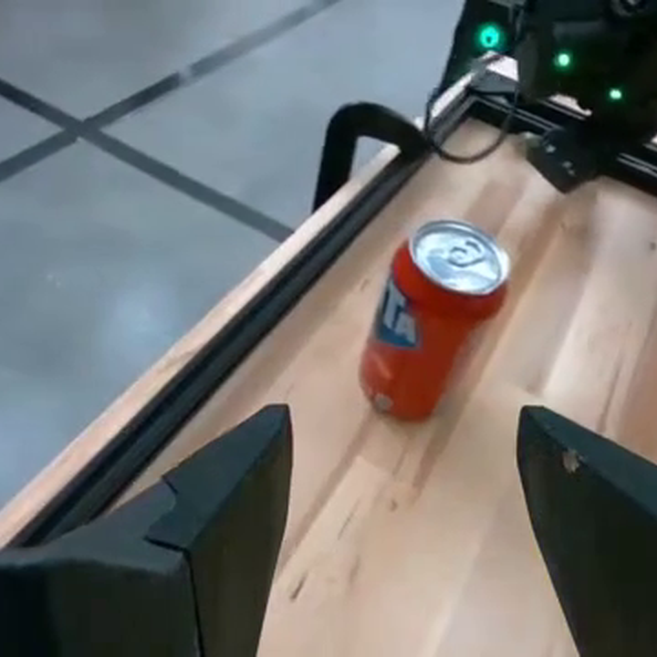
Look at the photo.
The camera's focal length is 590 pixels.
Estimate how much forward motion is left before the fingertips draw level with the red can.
7.5 inches
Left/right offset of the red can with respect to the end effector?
right by 1.3 inches
